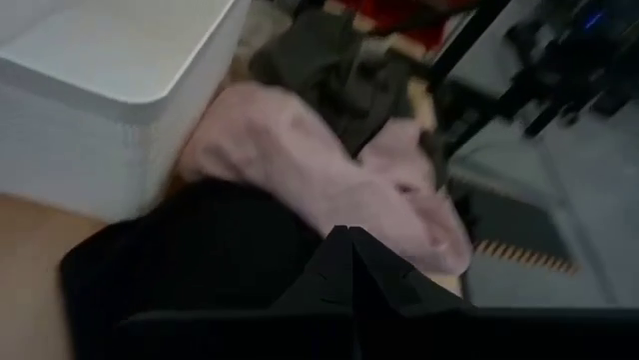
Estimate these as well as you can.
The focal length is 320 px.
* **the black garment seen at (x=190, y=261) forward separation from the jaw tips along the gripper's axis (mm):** 159
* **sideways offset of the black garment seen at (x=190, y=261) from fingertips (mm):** left: 133
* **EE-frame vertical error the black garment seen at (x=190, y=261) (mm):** down: 114
